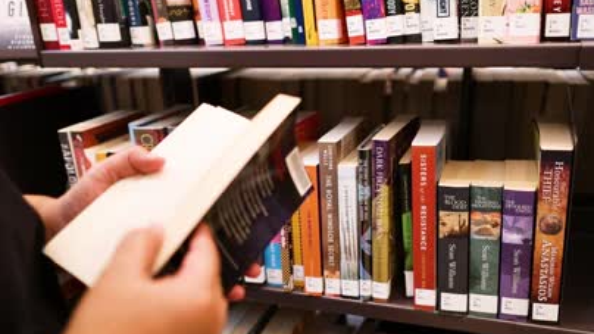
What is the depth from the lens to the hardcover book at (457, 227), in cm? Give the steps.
Edges: (455, 161), (450, 312)
Physical size parallel to the image plane ≈ 24.5 cm
Apparent size = √((455 − 450)² + (312 − 161)²) = 151 px
Focal length ≈ 550 px
Distance = focal length × physical size ÷ apparent size = 550 × 24.5 ÷ 151 = 89.2 cm
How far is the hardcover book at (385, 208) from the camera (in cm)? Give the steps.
Edges: (402, 115), (372, 297)
Physical size parallel to the image plane ≈ 31.7 cm
Apparent size = √((402 − 372)² + (297 − 115)²) = 184 px
Distance = focal length × physical size ÷ apparent size = 550 × 31.7 ÷ 184 = 94.8 cm
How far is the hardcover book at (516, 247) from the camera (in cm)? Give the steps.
Edges: (521, 160), (511, 316)
Physical size parallel to the image plane ≈ 24.6 cm
Apparent size = √((521 − 511)² + (316 − 160)²) = 156 px
Distance = focal length × physical size ÷ apparent size = 550 × 24.6 ÷ 156 = 86.7 cm
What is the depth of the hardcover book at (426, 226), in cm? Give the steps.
Edges: (429, 120), (420, 306)
Physical size parallel to the image plane ≈ 30.7 cm
Apparent size = √((429 − 420)² + (306 − 120)²) = 186 px
Distance = focal length × physical size ÷ apparent size = 550 × 30.7 ÷ 186 = 90.8 cm
